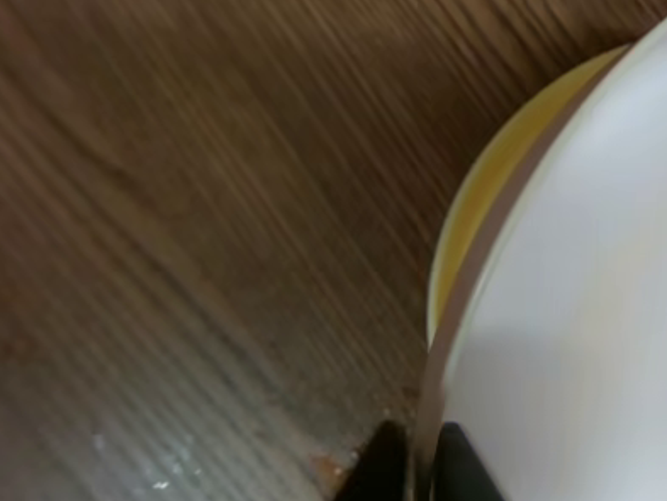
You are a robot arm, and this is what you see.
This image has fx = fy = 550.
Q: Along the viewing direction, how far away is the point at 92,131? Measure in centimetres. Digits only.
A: 21.6
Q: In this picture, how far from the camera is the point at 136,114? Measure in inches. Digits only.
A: 8.4
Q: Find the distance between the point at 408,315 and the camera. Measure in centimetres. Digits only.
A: 19.9
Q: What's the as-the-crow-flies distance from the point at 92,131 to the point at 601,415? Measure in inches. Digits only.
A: 7.7
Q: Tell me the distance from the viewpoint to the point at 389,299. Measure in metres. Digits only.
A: 0.201
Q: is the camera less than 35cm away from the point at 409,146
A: Yes.
